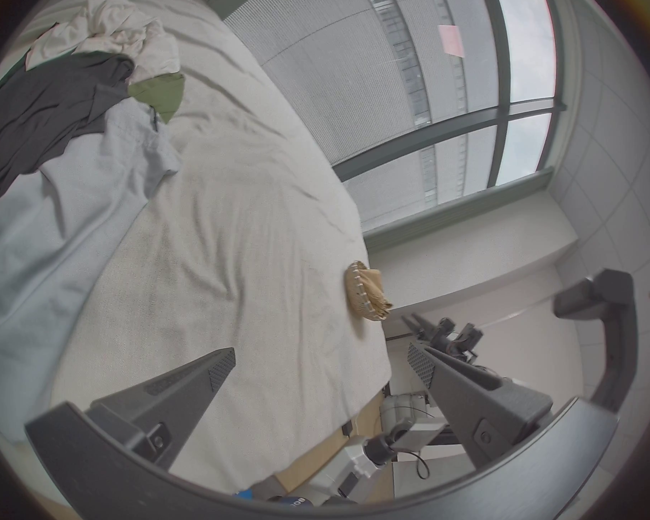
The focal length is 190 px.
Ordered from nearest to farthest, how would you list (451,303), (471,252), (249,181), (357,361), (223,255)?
(223,255), (249,181), (357,361), (471,252), (451,303)

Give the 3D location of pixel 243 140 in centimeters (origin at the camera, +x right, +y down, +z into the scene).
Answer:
(-19.7, -29.4, 37.8)

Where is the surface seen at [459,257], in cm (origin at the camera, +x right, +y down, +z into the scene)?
(147.1, -2.0, 176.8)

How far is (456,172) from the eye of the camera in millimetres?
1416

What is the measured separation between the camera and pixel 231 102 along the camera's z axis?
1.152 ft

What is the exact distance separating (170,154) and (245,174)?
0.184m

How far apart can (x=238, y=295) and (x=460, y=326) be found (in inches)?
106.49

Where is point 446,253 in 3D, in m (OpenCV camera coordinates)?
(1.352, -0.069, 1.846)

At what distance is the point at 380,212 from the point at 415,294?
0.968 metres

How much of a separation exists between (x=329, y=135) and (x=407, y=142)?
0.600 metres

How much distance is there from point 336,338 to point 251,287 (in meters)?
0.320

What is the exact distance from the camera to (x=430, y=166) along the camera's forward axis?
138.3 centimetres

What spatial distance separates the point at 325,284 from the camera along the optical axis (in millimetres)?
560

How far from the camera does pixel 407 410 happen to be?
179.0cm

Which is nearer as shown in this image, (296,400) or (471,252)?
(296,400)

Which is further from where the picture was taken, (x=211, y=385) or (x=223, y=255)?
(x=223, y=255)

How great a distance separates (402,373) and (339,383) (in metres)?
2.420

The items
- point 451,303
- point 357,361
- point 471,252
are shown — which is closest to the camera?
point 357,361

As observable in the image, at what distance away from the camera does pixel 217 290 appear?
0.781ft

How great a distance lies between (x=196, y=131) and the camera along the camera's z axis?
9.96 inches

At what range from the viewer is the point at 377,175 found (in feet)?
4.745

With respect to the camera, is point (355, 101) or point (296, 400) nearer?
point (296, 400)

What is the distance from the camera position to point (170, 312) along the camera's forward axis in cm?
16.7
